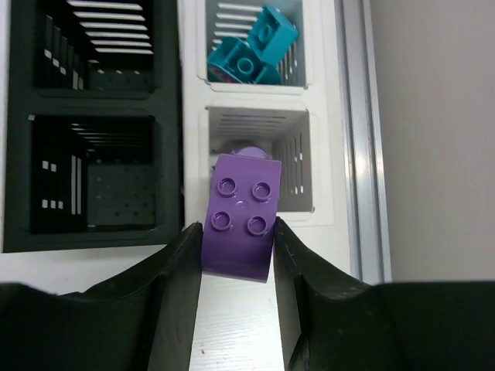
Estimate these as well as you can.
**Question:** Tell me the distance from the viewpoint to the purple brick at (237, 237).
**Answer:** It's roughly 0.134m from the lens.

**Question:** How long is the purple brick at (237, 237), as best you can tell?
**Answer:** About 0.056m, I think.

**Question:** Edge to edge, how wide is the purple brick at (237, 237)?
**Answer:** Best guess: 0.030m.

